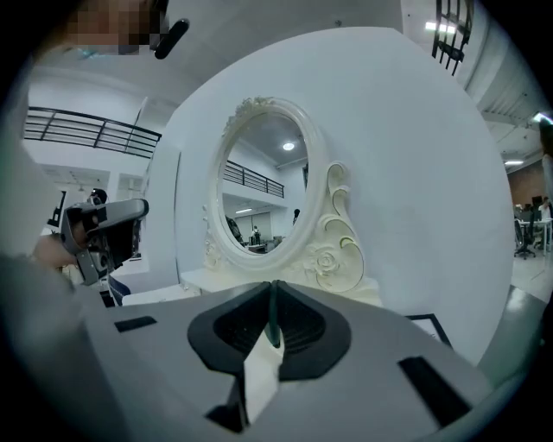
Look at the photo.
Seen from the camera, point (231, 164) lies at a depth of 0.602 metres.
From where the picture was taken, point (212, 181) is about 0.591 metres away.
Point (357, 247) appears at a camera distance of 0.255 metres.
Along the camera's viewing axis, point (258, 269) is 0.393 metres out.
